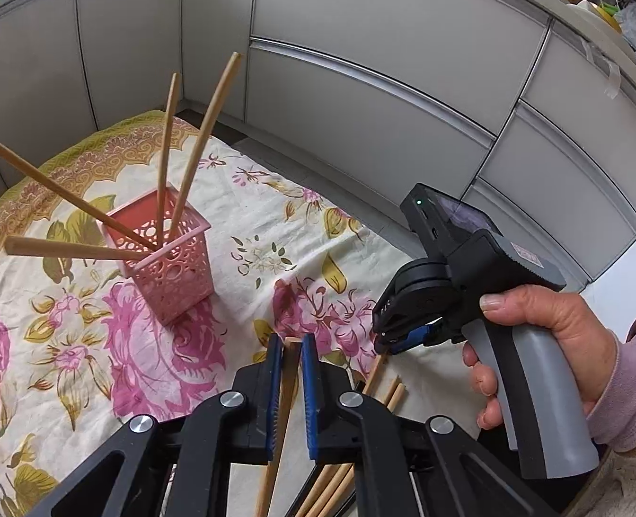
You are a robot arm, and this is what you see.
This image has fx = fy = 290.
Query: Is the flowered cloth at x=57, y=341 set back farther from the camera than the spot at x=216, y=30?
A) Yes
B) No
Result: B)
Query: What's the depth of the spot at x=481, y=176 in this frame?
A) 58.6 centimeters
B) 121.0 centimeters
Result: A)
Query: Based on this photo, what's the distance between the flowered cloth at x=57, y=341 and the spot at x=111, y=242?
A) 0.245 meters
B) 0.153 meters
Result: B)
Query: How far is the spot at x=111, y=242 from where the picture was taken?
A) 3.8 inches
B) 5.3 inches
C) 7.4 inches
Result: C)
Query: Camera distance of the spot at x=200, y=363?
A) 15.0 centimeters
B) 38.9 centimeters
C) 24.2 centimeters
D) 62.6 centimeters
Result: C)
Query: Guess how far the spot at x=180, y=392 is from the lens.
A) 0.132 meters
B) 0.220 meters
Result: B)
